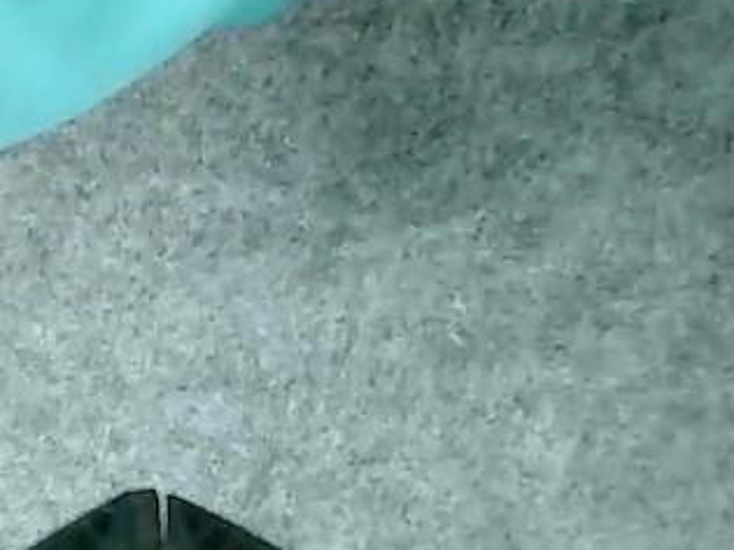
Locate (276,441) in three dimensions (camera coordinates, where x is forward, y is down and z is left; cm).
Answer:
(19.6, 3.1, 1.7)

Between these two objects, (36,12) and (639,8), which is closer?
(36,12)

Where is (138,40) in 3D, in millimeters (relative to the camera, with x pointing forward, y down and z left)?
(149, -33, 32)

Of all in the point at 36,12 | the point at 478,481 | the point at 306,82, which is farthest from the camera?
the point at 478,481

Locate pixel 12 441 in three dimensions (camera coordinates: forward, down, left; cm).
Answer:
(19.2, 3.2, 6.7)

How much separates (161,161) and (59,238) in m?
0.02

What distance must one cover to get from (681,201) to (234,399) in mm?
85

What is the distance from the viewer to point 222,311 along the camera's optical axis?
18.8cm

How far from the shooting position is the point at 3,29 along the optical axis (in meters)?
0.14

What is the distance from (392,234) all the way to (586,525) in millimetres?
68

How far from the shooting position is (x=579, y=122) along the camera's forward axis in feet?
0.61

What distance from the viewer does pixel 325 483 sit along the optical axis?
0.20m

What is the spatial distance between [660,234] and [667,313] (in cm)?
1.5

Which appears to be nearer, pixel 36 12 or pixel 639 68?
pixel 36 12

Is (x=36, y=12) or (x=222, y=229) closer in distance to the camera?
(x=36, y=12)

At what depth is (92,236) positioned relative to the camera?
0.18 m

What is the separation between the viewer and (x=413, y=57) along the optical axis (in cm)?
18.1

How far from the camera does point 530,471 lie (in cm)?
20.1

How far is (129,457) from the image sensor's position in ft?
0.64

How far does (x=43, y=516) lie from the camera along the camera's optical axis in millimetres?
196

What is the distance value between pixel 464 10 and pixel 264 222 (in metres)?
0.05

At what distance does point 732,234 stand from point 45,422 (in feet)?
0.42

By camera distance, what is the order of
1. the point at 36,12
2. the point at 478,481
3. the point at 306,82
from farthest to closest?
the point at 478,481, the point at 306,82, the point at 36,12
